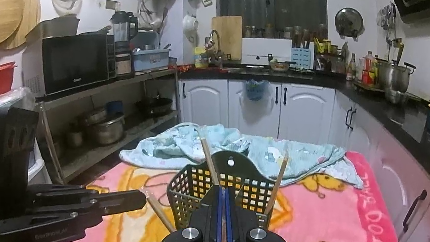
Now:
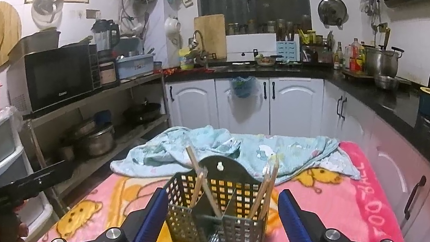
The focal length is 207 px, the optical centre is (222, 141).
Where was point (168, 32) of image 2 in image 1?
[186, 29]
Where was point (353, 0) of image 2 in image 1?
[370, 13]
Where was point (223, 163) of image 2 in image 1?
[234, 159]
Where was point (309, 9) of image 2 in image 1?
[326, 18]
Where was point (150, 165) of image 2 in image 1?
[160, 157]
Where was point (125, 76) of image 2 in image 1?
[140, 69]
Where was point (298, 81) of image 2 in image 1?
[310, 89]
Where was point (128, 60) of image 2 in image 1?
[144, 53]
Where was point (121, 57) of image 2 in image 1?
[137, 50]
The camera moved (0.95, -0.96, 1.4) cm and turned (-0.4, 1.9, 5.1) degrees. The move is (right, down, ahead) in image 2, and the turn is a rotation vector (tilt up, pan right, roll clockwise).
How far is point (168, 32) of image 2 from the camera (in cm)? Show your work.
In image 1: (186, 29)
Lens distortion: too large to triangulate
Depth ≈ 171.9 cm
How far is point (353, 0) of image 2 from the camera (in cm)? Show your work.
In image 1: (370, 13)
Lens distortion: too large to triangulate
Depth ≈ 133.2 cm
